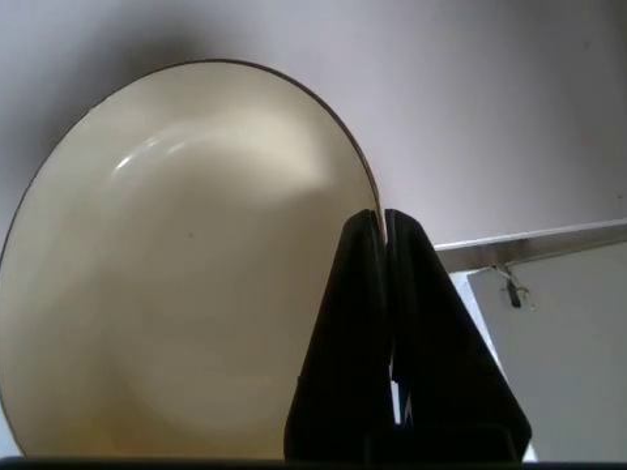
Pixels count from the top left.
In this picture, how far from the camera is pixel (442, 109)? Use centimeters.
23.3 cm
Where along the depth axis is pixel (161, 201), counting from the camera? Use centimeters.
17.9 cm
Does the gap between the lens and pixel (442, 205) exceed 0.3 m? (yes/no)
no
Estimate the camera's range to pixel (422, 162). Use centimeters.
23.3 cm
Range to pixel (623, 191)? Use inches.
8.6 in
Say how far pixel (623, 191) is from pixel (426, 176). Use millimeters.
108 mm
